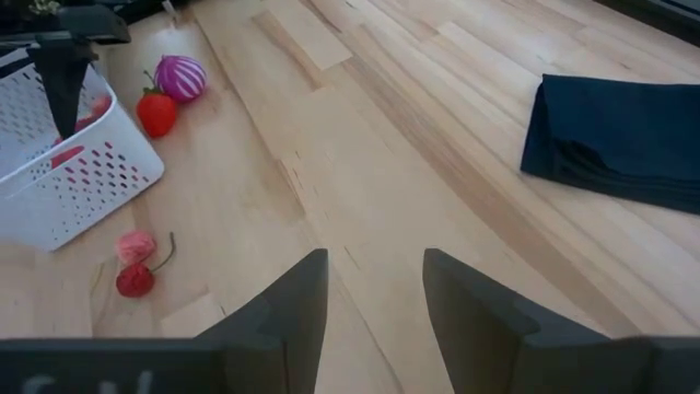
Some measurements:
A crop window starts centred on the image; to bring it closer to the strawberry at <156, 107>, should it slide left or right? left
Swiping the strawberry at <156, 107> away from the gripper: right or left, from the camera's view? left
